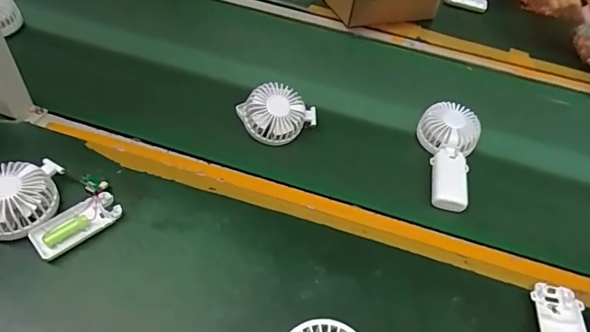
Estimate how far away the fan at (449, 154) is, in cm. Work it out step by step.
Endpoints: (454, 101), (435, 207)
Physical size ≈ 15.4 cm
Size in the image = sqrt((454 - 435)^2 + (207 - 101)^2) = 108 px
Focal length ≈ 440 px
Distance from the camera = focal length * physical size / size in the image = 440 * 15.4 / 108 = 62.7 cm
